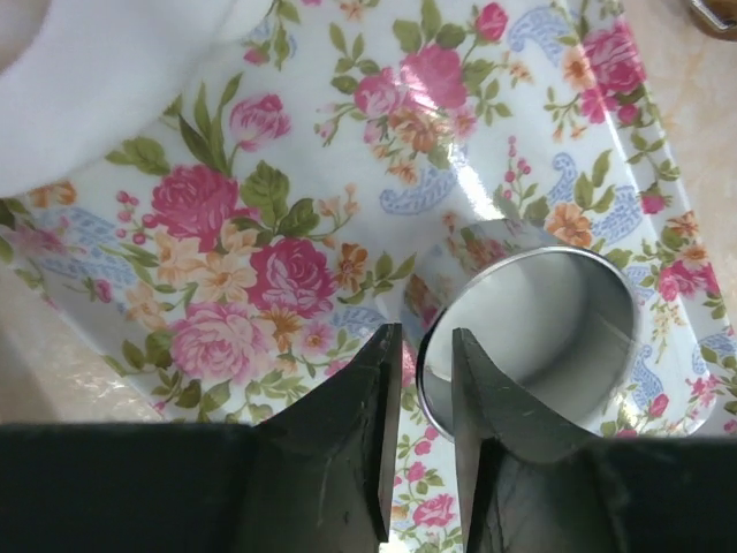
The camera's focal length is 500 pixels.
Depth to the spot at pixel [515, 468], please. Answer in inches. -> 2.4 in.
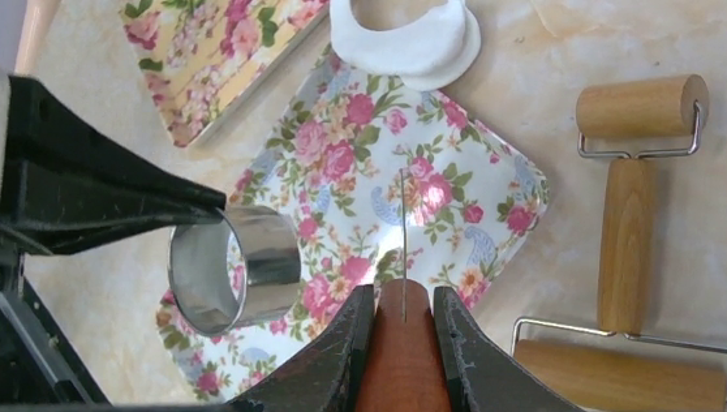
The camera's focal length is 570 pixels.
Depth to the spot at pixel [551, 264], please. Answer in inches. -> 12.7 in.
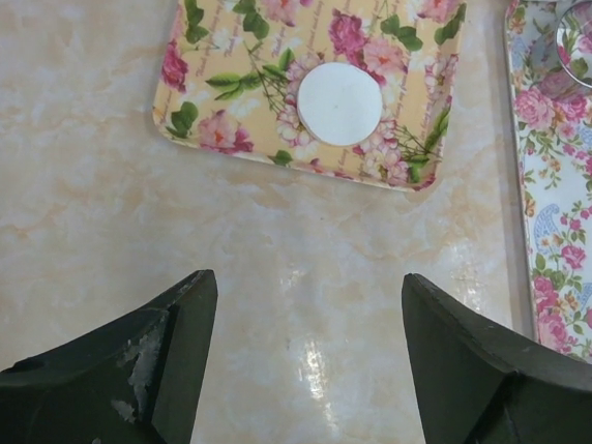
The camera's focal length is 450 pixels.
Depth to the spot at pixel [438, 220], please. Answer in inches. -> 13.5 in.
